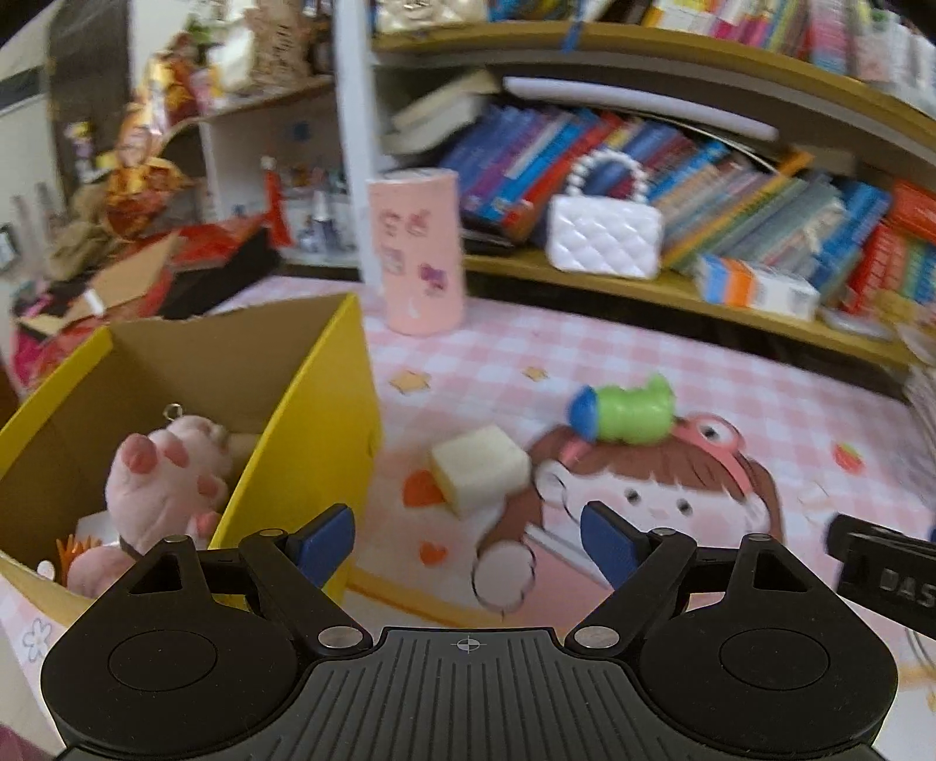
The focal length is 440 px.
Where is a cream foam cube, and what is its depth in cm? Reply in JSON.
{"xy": [475, 469], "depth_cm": 25.7}
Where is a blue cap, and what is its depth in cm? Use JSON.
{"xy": [583, 410], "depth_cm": 29.2}
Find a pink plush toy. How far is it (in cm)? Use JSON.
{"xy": [167, 476], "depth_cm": 20.1}
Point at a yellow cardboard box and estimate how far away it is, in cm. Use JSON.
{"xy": [316, 392], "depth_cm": 19.5}
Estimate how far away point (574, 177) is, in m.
0.42
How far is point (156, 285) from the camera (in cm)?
52.9
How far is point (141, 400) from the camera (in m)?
0.30
